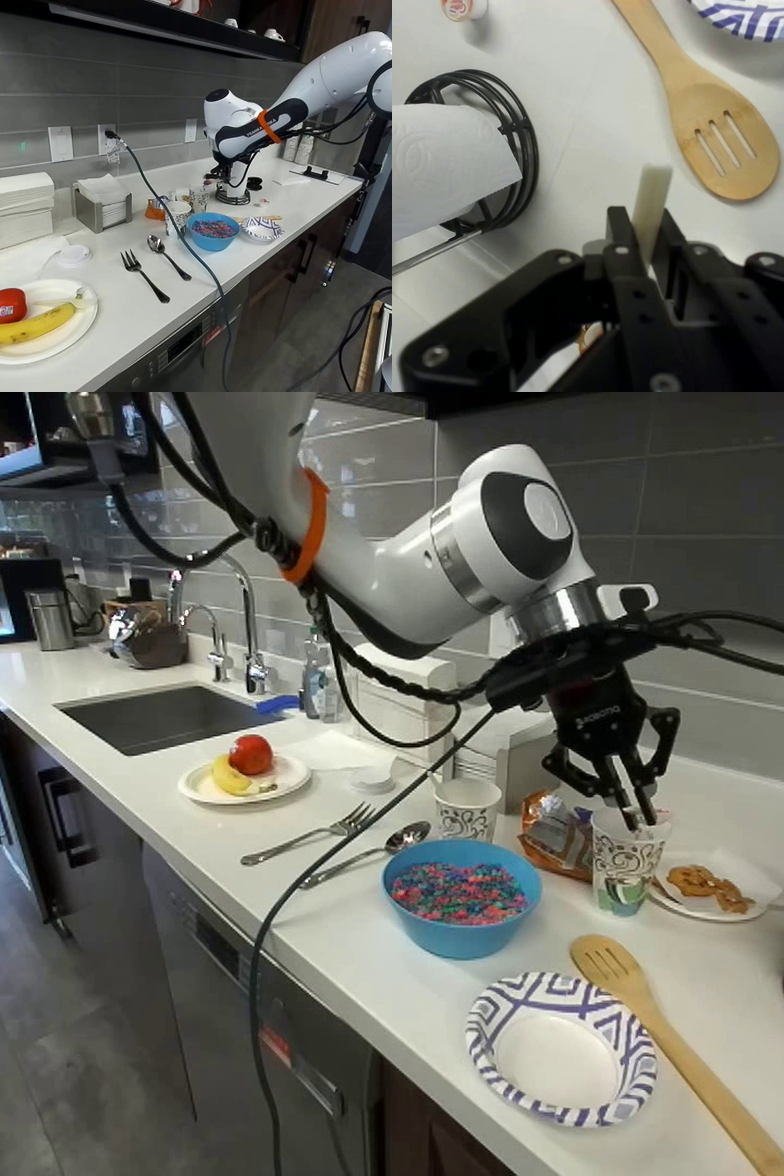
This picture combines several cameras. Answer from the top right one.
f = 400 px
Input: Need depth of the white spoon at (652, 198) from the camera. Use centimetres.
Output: It's about 14.8 cm away.
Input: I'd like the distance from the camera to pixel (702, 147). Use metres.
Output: Close to 0.308 m.
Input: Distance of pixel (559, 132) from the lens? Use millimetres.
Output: Maybe 364 mm.
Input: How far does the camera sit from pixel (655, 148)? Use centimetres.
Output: 32.8 cm.
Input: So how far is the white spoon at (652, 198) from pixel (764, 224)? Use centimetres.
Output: Roughly 19.1 cm in a straight line.
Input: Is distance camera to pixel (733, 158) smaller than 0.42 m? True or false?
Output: True.
